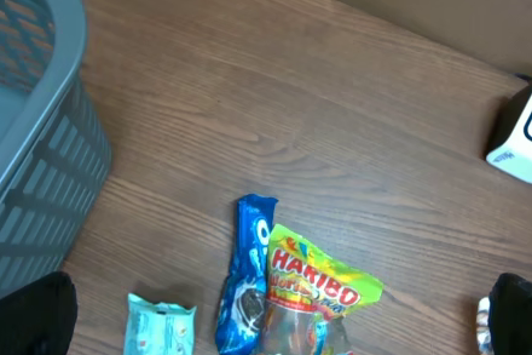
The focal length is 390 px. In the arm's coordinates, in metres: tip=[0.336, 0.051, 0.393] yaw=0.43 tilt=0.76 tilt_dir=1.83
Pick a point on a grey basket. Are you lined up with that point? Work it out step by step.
Grey basket: at (0, 153)
Where the gripper would land if lowered vertically: (224, 279)
Offset right in the image ≈ -0.137 m
Offset up in the image ≈ 0.068 m
Image right, in the arm's axes = (cos(yaw), sin(yaw)) = (cos(0.43), sin(0.43)) = (0.909, 0.417)
Image up, in the arm's axes = (-sin(yaw), cos(yaw)) = (-0.417, 0.909)
Move = offset right × image right + offset up × image up = -0.137 × (0.909, 0.417) + 0.068 × (-0.417, 0.909) = (-0.153, 0.005) m
New position = tip + move = (0.336, 0.051) + (-0.153, 0.005) = (0.183, 0.056) m
Distance to move = √((-0.153)² + 0.005²) = 0.153 m
Lined up (within 0.02 m)? 0.153 ≥ 0.02, so no
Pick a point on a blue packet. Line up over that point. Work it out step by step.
Blue packet: at (242, 307)
Where the gripper would land if lowered vertically: (224, 279)
Offset right in the image ≈ 0.020 m
Offset up in the image ≈ -0.030 m
Image right, in the arm's axes = (cos(yaw), sin(yaw)) = (cos(0.43), sin(0.43)) = (0.909, 0.417)
Image up, in the arm's axes = (-sin(yaw), cos(yaw)) = (-0.417, 0.909)
Move = offset right × image right + offset up × image up = 0.020 × (0.909, 0.417) + (-0.030) × (-0.417, 0.909) = (0.031, -0.019) m
New position = tip + move = (0.336, 0.051) + (0.031, -0.019) = (0.367, 0.032) m
Distance to move = √(0.031² + (-0.019)²) = 0.036 m
Lined up already (within 0.02 m)? 0.036 ≥ 0.02, so no
